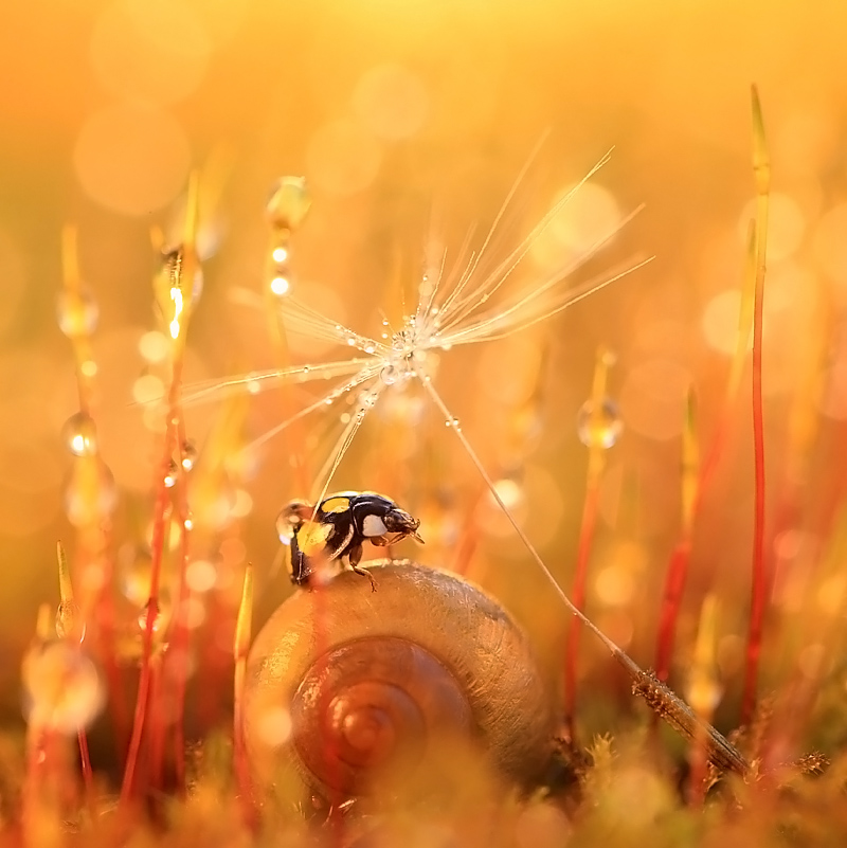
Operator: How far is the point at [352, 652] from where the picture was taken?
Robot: 3.9 cm
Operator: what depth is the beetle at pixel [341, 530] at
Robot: 4.0 cm
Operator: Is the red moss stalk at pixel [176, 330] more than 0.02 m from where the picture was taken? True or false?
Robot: true
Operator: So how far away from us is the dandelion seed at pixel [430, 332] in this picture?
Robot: 4.3 cm
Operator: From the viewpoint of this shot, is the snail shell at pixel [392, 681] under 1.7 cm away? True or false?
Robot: false
